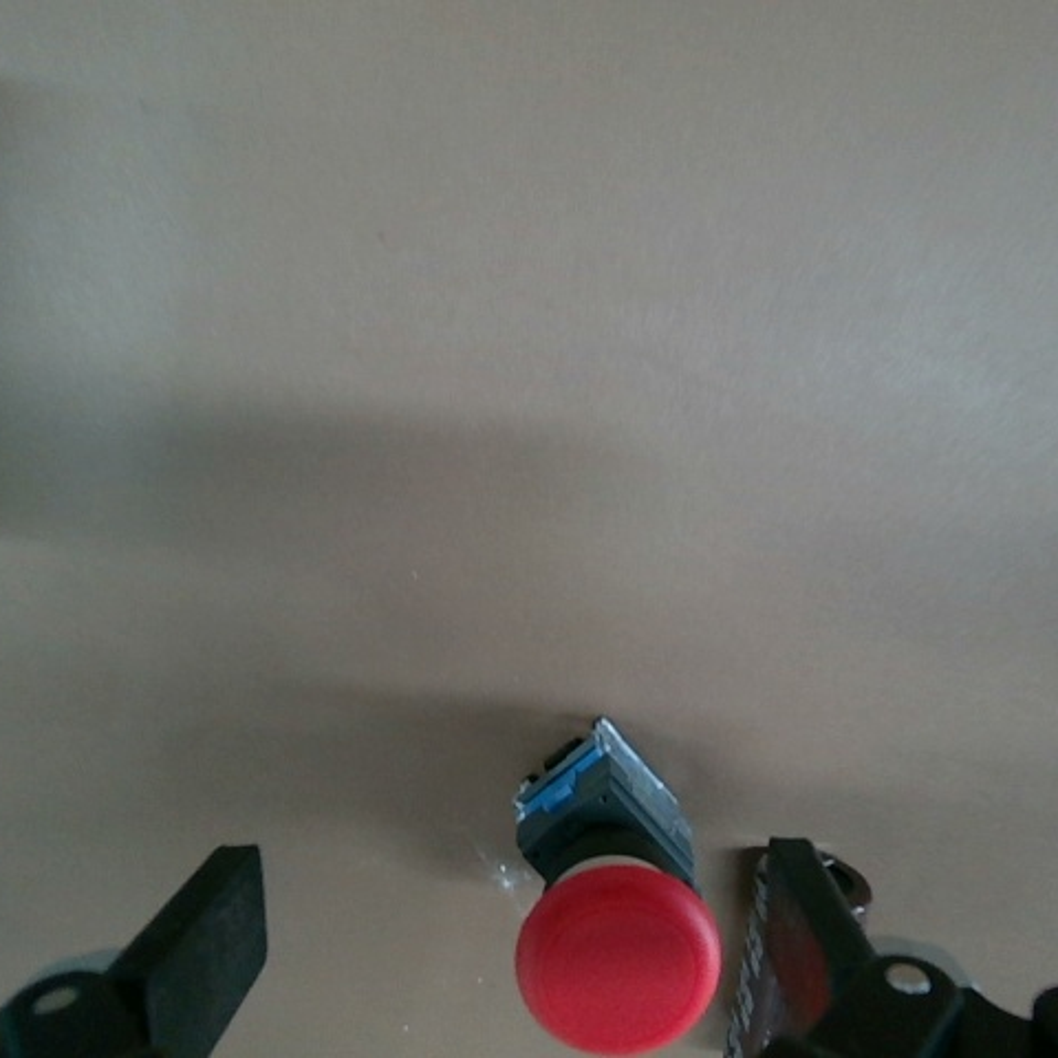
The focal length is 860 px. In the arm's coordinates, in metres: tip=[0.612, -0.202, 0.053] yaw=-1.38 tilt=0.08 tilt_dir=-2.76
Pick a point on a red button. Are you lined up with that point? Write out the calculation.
Red button: at (616, 951)
Where the gripper would land: (530, 731)
Error right in the image ≈ 0.018 m
Error up in the image ≈ -0.012 m
Image right, in the arm's axes = (cos(yaw), sin(yaw)) = (cos(-1.38), sin(-1.38)) = (0.190, -0.982)
Image up, in the arm's axes = (-sin(yaw), cos(yaw)) = (0.982, 0.190)
Move = error right × image right + error up × image up = 0.018 × (0.190, -0.982) + (-0.012) × (0.982, 0.190) = (-0.008, -0.020) m
New position = tip + move = (0.612, -0.202) + (-0.008, -0.020) = (0.604, -0.222) m
Length of the move = √((-0.008)² + (-0.020)²) = 0.022 m
Lined up (within 0.02 m)? 0.022 ≥ 0.02, so no
